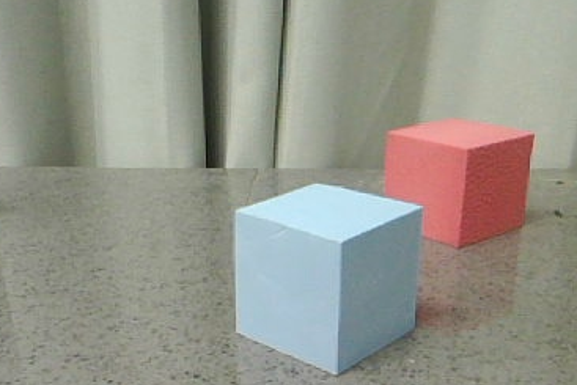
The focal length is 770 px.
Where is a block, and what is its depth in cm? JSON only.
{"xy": [327, 255], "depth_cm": 31.2}
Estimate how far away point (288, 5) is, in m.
0.588
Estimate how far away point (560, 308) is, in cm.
37.8
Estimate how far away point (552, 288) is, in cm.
40.0
